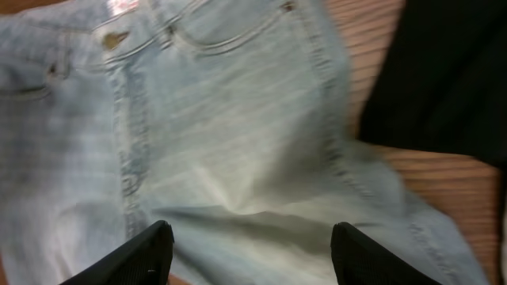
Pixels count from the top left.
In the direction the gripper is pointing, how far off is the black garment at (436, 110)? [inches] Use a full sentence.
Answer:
Counting only the direction the gripper points, the black garment at (436, 110) is ahead of the jaw tips by 4.7 inches.
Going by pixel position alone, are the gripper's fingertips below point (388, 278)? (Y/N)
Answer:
N.
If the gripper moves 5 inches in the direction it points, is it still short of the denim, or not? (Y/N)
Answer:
Y
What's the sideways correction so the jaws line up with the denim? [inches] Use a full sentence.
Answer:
Relative to the jaws, the side-to-side position of the denim is 3.3 inches left.
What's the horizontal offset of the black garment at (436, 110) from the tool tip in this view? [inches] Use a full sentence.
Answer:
I need to move sideways to line up with the black garment at (436, 110), and the move is 5.6 inches right.
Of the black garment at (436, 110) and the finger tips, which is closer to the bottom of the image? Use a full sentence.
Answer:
The finger tips are nearer the bottom of the image than the black garment at (436, 110).
